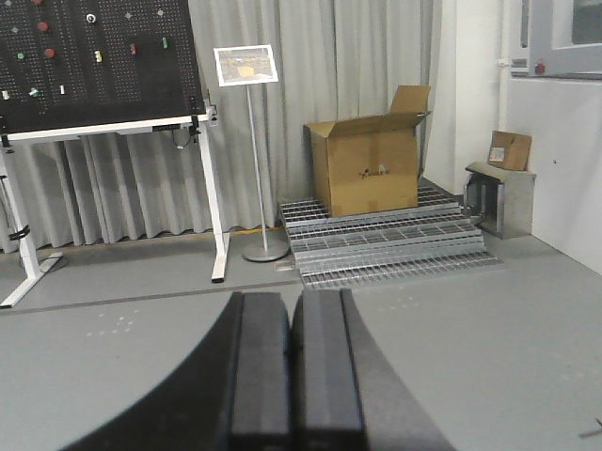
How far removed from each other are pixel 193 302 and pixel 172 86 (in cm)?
99.8

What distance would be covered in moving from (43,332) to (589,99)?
2.58m

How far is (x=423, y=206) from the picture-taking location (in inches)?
100.87

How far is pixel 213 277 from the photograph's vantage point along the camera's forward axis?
2.34 m

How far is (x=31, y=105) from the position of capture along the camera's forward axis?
2.10m

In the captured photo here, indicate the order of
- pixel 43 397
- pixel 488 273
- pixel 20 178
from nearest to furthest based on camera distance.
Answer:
pixel 43 397 < pixel 488 273 < pixel 20 178

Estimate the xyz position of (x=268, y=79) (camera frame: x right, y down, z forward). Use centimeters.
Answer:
(-10.7, -62.1, 229.4)

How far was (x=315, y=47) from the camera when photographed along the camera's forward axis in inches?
112.40

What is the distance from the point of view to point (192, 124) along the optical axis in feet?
7.04

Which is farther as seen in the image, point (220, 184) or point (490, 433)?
point (220, 184)

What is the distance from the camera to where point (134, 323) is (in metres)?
2.03

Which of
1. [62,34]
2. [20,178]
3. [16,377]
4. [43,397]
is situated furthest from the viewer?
[20,178]

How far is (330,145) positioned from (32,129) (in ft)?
4.62

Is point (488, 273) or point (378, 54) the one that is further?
point (378, 54)

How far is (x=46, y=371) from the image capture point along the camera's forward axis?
175.5 centimetres

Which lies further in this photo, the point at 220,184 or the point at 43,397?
the point at 220,184

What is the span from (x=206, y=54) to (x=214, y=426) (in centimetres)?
283.1

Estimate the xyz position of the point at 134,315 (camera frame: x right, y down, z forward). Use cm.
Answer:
(-70.4, 49.9, 209.9)

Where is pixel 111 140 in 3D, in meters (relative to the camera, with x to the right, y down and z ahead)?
(-1.066, -0.384, 2.779)

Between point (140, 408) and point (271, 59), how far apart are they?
93.19 inches

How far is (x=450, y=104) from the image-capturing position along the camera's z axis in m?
2.91

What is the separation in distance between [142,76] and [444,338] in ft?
5.53

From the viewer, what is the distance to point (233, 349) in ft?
0.31
